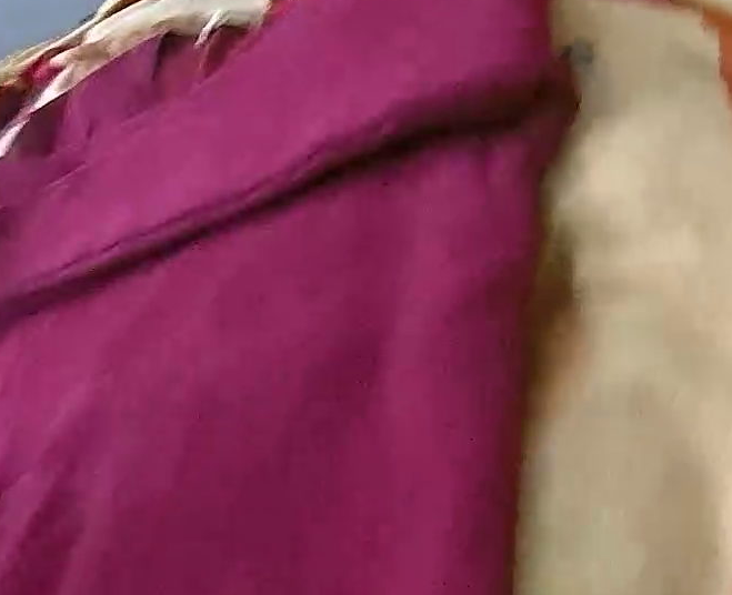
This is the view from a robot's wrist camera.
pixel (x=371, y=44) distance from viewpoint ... 27.1 centimetres
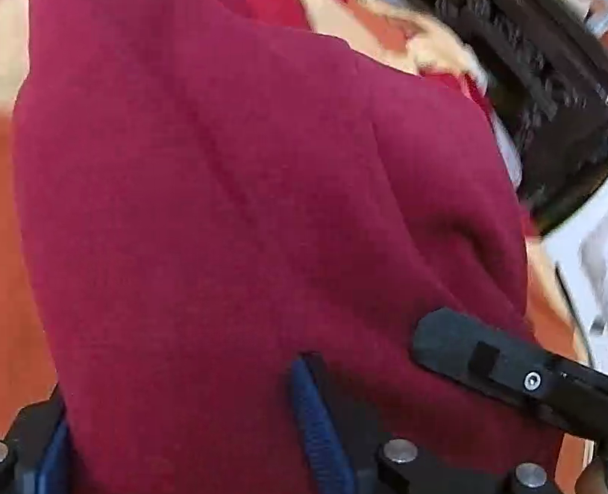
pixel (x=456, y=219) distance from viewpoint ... 16.2 centimetres
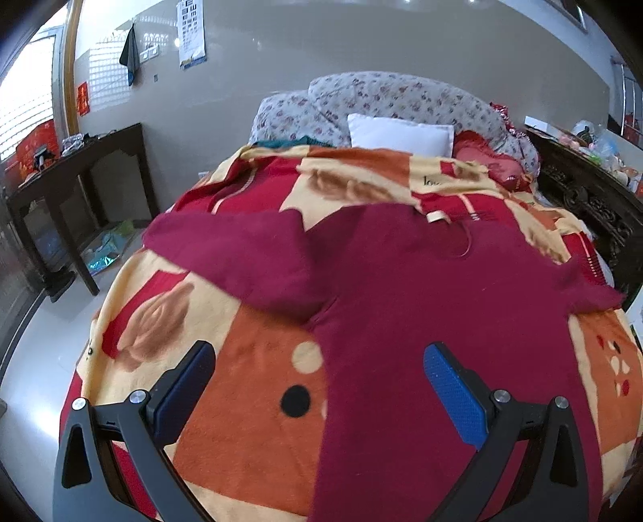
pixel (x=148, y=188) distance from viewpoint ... 139.0 centimetres
